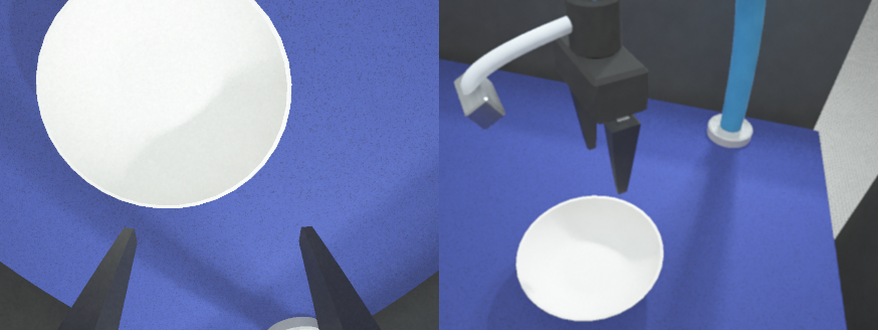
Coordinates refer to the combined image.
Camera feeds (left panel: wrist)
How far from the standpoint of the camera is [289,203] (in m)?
0.33

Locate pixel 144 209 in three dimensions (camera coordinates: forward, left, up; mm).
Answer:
(326, 76, -44)

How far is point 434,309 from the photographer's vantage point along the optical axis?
16.28 inches

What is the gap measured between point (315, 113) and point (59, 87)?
0.706ft

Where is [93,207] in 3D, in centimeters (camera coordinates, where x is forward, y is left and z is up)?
(32.6, 13.2, -4.4)

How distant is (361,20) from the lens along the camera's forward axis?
239mm

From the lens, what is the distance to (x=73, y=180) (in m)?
0.31

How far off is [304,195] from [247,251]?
9.2 cm

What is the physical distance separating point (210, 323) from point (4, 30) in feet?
1.41

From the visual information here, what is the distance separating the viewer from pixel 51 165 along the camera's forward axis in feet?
0.99

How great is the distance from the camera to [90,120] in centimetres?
26.1

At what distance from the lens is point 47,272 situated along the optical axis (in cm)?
37.8

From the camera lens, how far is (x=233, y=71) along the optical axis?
9.96 inches
